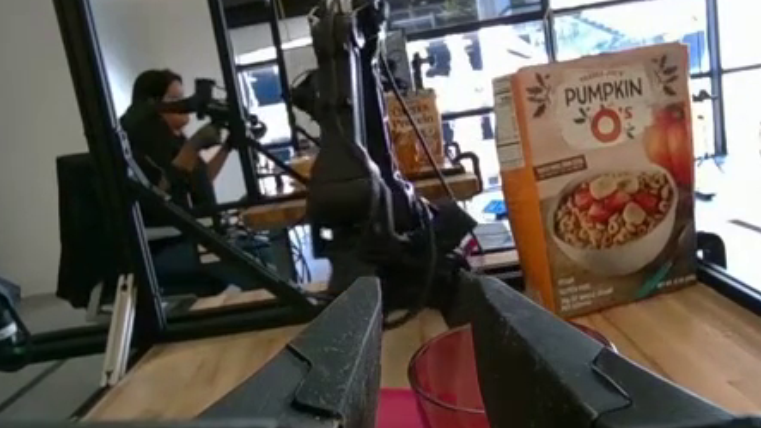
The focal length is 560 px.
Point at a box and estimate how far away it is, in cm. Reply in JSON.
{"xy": [591, 112], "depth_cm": 62.3}
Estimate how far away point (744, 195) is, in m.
3.952
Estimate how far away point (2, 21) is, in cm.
357.9
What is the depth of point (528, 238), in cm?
65.0
